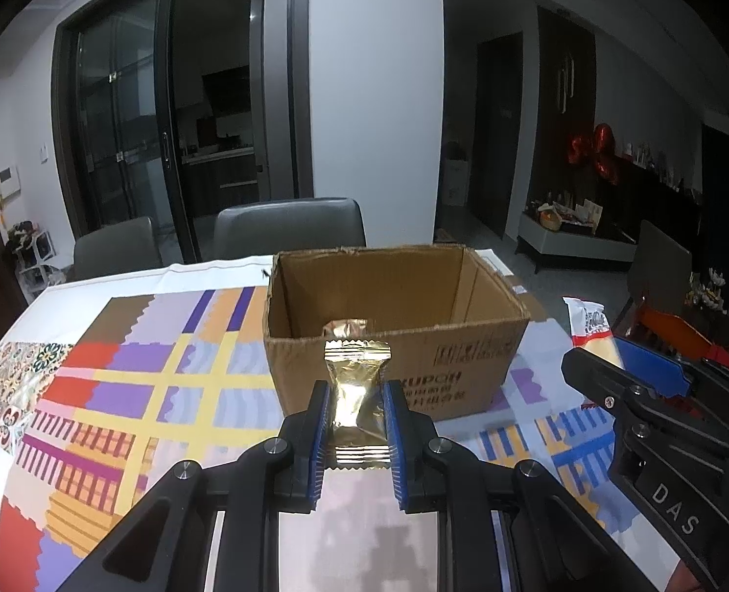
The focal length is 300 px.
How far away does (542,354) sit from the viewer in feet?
1.323

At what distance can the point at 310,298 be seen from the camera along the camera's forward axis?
1.186 ft

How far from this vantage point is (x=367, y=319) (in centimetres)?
39.4

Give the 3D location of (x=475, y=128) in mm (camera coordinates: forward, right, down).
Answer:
(2970, 1296, -1972)

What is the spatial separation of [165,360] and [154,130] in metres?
1.433

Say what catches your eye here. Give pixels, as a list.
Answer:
- open brown corrugated cardboard box (395, 343)
- crumpled golden wrapper (344, 329)

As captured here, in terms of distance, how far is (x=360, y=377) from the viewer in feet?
0.405

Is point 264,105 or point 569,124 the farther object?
point 569,124

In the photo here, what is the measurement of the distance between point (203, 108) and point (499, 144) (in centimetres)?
331.5

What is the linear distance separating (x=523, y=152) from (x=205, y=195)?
3281mm

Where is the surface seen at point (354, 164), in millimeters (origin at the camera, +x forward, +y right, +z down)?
(1268, -41, -594)

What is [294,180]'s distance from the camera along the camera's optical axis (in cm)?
132.7

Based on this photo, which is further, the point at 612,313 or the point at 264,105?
the point at 612,313

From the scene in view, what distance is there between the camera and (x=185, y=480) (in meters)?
0.054

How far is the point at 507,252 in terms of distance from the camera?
7.989 feet

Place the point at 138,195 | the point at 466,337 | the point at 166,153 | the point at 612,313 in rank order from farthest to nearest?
the point at 612,313 > the point at 138,195 > the point at 166,153 > the point at 466,337

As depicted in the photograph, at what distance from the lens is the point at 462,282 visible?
14.59 inches

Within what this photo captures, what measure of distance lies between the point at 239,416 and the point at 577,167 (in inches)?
111.28
